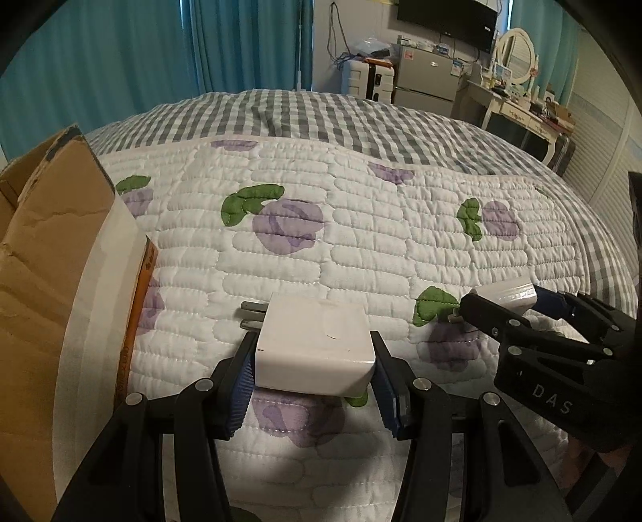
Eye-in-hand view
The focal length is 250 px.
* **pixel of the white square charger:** (315, 345)
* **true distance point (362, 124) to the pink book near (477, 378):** Can't see any pink book.
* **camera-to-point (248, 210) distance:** 0.164 meters.
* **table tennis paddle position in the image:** No table tennis paddle visible.
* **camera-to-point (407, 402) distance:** 0.072 meters.
